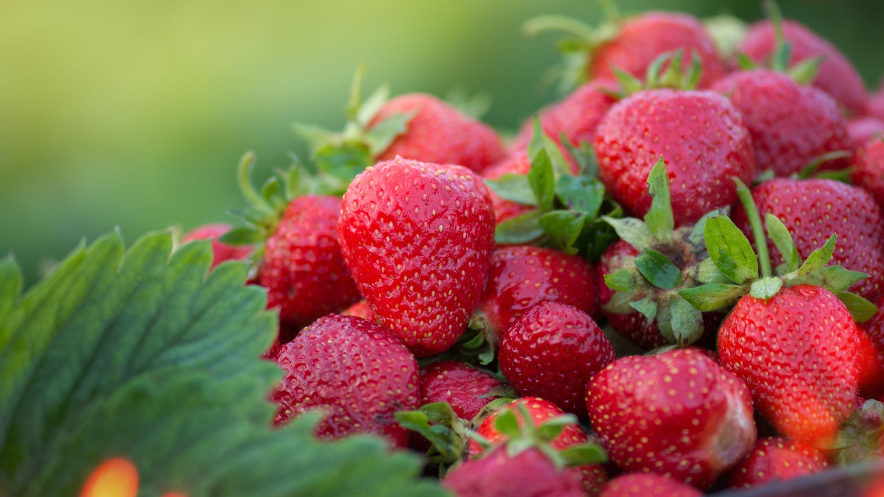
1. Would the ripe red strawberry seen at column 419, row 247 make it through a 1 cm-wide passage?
no
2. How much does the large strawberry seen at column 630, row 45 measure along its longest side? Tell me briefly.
5.0 cm end to end.
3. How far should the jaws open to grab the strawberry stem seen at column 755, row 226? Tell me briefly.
Around 0.2 cm, I'd say.
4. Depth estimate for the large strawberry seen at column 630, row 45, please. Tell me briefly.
I'd estimate 30.7 cm.
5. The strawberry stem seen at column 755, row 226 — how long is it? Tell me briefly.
I'd say 1.9 cm.
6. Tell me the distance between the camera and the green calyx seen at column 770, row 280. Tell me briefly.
Close to 20.9 cm.
